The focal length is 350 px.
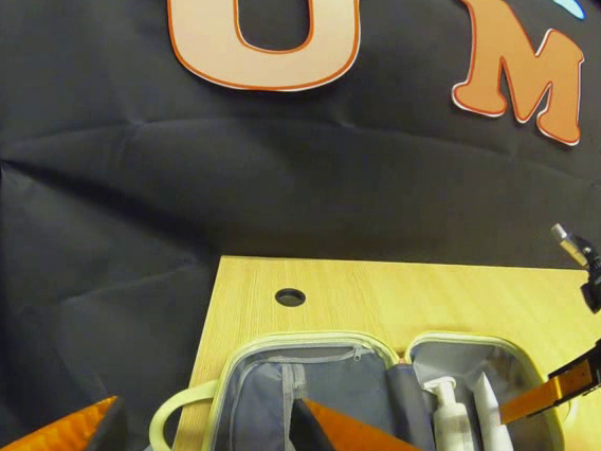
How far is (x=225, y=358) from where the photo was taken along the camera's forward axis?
1.514ft

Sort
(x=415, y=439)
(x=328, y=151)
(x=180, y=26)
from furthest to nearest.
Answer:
(x=328, y=151)
(x=180, y=26)
(x=415, y=439)

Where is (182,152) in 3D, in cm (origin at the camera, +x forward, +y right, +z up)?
(55.0, -19.6, 14.8)

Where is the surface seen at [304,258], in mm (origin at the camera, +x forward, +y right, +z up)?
(756, 9, -84)

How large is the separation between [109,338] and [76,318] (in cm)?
10.0

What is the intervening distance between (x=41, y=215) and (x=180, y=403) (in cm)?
47.6

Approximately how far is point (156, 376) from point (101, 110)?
0.732 metres

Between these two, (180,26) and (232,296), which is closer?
(180,26)

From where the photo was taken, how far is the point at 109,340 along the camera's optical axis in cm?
63.8

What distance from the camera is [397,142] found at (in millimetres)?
572

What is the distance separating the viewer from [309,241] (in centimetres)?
71.5

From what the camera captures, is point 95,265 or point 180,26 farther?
point 95,265

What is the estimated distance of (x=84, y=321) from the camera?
1.947 ft

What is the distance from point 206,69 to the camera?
1.529 feet

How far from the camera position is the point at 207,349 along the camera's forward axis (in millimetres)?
475

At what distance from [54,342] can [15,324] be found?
0.369 ft

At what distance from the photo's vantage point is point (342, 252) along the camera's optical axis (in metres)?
0.739

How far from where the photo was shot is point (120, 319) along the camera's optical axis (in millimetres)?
645

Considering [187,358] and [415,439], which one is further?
[187,358]

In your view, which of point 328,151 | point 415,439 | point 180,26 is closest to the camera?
point 415,439

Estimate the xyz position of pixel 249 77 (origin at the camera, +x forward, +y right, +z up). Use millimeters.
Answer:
(483, -64, 264)

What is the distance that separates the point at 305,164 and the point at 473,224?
41.1 cm

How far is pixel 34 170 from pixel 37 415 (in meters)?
0.658
